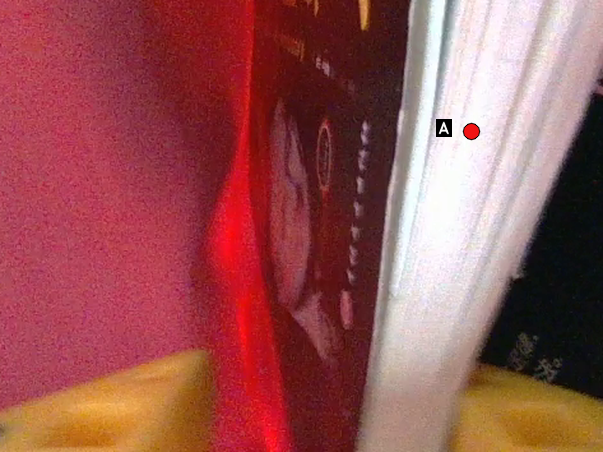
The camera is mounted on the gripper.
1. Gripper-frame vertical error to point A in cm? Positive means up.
+5.4
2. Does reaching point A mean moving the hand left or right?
right
